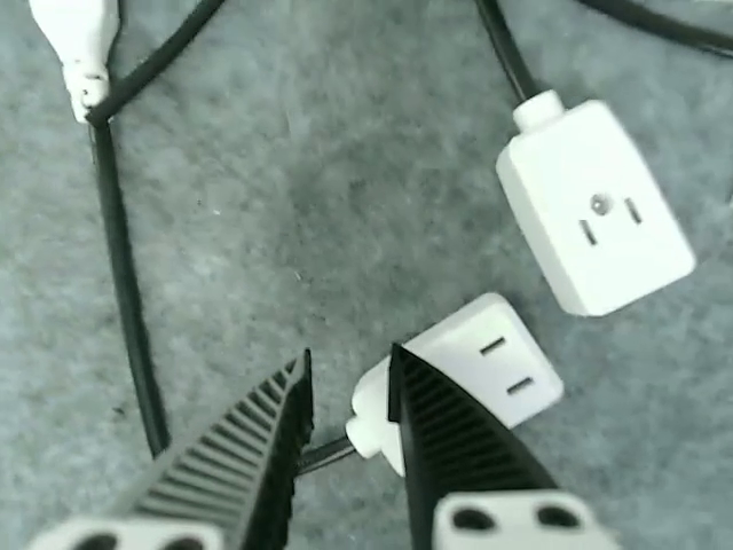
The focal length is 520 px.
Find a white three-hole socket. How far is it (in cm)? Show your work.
Position in the image: (596, 219)
Edges: (533, 97), (636, 298)
Apparent span = √((636 - 533)² + (298 - 97)²) = 226 px
True span ≈ 5.6 cm
Depth = focal length × true span / apparent span = 520 × 5.6 / 226 = 12.9 cm
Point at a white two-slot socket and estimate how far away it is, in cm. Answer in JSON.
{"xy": [487, 367], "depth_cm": 12.9}
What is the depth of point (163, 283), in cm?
14.9
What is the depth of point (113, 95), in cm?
13.9
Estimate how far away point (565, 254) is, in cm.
12.8
